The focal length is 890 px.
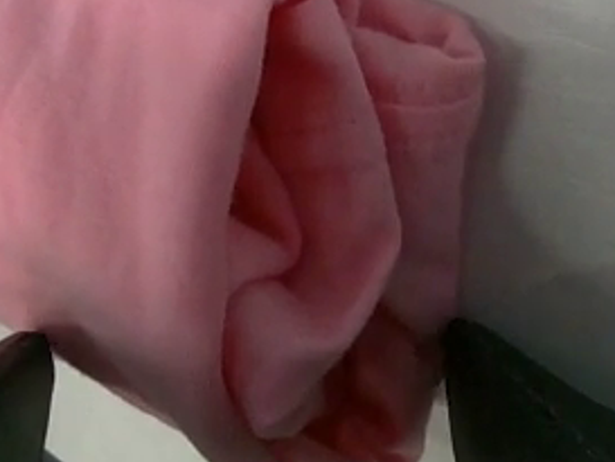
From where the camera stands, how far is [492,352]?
0.423ft

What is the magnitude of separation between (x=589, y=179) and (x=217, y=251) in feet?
0.168

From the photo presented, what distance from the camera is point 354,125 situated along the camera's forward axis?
116mm

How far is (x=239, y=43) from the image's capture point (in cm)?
10.6

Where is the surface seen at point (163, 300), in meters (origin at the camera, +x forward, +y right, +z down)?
(0.117, -0.019, 0.009)

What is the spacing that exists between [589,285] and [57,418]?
199 millimetres

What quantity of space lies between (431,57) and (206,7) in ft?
0.100

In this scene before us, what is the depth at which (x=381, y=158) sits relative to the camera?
11.9cm

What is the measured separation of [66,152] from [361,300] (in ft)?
0.150

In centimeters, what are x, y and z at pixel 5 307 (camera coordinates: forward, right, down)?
(14.5, -5.0, 1.3)

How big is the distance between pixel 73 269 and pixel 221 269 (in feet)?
0.081

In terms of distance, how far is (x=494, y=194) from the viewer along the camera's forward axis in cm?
13.3

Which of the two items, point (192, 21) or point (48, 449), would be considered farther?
point (48, 449)

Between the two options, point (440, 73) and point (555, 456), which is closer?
point (555, 456)

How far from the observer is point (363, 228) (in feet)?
0.397

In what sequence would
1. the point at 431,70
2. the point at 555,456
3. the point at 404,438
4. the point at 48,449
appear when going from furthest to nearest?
the point at 48,449
the point at 404,438
the point at 431,70
the point at 555,456

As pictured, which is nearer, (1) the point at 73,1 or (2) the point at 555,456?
(2) the point at 555,456

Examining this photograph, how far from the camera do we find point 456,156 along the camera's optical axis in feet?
0.410

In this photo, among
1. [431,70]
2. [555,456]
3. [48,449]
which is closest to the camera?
[555,456]

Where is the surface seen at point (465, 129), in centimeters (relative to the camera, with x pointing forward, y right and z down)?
(12.2, 2.1, -1.4)

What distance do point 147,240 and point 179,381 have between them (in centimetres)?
2.0

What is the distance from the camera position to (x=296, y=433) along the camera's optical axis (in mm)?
135

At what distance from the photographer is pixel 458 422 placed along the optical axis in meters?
0.143
